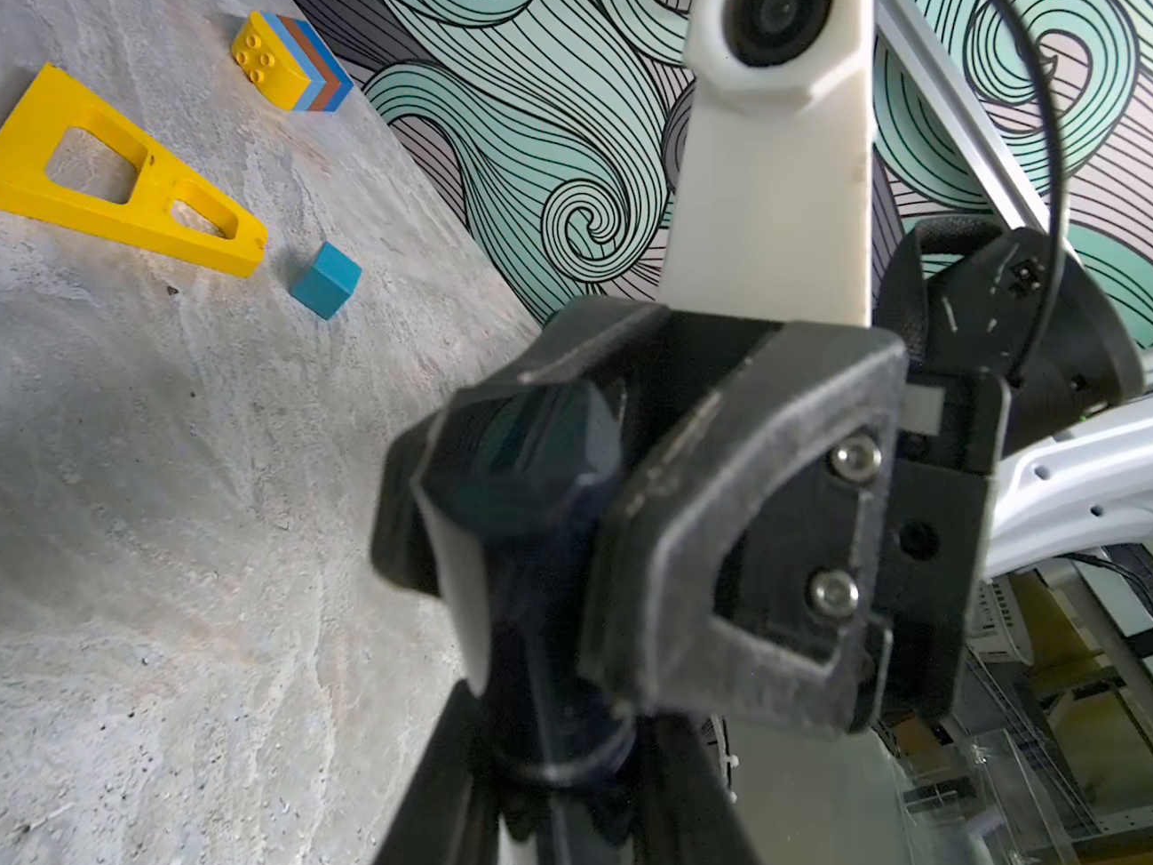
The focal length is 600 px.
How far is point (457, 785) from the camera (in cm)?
6.4
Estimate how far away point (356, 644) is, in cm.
29.6
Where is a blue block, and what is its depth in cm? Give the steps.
Pixel: (328, 282)
Edge pixels: (309, 308), (347, 257)
Apparent span = sqrt((347 - 309)^2 + (308 - 257)^2) = 64 px
Physical span ≈ 4.0 cm
Depth = focal length * physical span / apparent span = 600 * 4.0 / 64 = 37.5 cm
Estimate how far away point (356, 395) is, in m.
0.38
